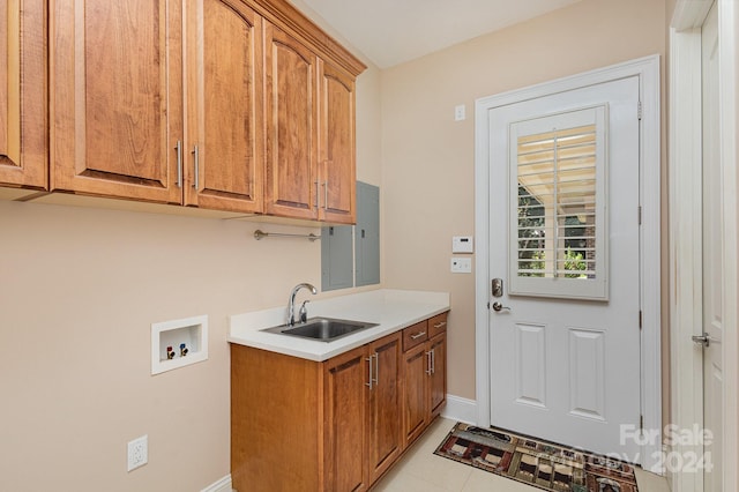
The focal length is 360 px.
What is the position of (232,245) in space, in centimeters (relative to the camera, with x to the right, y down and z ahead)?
(-72, 0, 190)

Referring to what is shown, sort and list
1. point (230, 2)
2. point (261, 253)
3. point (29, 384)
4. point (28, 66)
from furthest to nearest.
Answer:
1. point (261, 253)
2. point (230, 2)
3. point (29, 384)
4. point (28, 66)

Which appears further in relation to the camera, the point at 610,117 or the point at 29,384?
the point at 610,117

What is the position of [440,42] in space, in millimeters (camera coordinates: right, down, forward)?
(537, -1541, 2717)

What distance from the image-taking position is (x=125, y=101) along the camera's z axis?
1158 millimetres

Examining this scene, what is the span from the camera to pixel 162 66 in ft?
4.12

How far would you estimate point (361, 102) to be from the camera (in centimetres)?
288

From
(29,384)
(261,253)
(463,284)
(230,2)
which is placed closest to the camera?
(29,384)

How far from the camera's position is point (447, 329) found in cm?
275

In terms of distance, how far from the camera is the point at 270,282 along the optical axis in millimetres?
2109

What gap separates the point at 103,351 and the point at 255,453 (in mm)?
839

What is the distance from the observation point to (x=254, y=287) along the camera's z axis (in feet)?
6.59

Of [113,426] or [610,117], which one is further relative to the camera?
[610,117]

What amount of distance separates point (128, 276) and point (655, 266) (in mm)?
2678

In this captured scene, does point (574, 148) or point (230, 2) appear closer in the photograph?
point (230, 2)

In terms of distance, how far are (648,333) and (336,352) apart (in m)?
1.82

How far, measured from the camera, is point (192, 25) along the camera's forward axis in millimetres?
1342

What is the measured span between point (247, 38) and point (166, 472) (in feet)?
6.37

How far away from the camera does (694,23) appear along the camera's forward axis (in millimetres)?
1655

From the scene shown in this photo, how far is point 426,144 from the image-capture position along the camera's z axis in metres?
2.88

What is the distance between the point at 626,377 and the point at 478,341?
88 centimetres

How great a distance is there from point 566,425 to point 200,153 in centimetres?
260

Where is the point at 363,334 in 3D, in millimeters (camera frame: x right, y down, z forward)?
(-32, 447, 1820)
